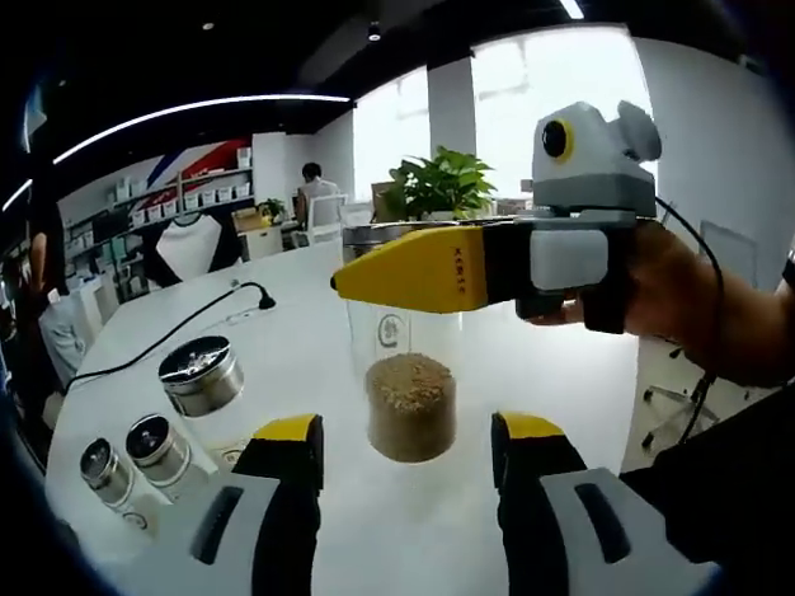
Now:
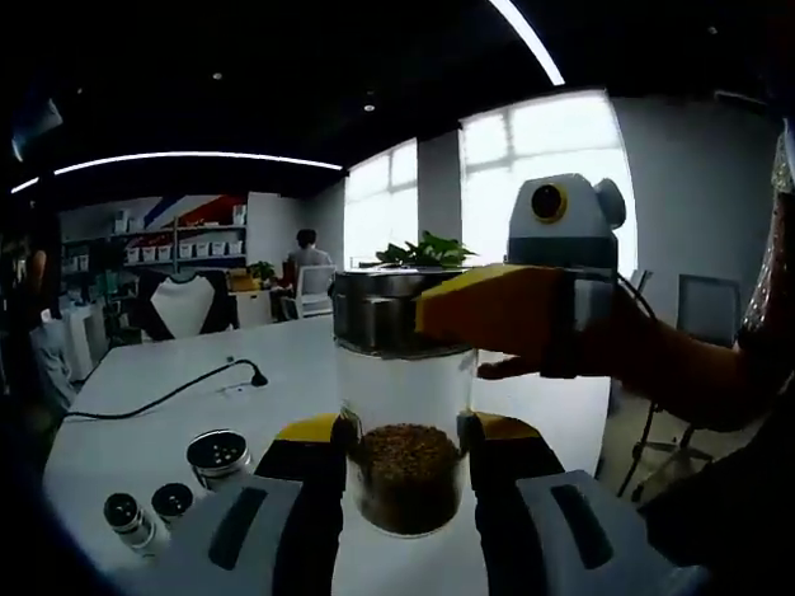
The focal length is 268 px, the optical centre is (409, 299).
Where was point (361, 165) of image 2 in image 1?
[368, 96]
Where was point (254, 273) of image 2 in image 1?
[263, 211]
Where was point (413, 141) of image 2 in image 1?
[423, 69]
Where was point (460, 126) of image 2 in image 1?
[472, 54]
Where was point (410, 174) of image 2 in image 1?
[421, 102]
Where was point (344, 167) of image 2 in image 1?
[351, 98]
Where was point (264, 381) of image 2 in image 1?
[273, 304]
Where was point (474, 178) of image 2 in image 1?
[488, 103]
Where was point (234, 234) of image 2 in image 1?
[240, 177]
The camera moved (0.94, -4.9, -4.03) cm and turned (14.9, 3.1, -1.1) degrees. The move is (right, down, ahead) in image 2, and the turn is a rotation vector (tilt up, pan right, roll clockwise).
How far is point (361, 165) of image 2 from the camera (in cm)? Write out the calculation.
Same point in image 1: (368, 96)
Lens distortion: too large to triangulate
Depth ≈ 387.7 cm
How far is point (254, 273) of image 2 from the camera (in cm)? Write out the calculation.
Same point in image 1: (263, 211)
Lens distortion: too large to triangulate
Depth ≈ 279.9 cm
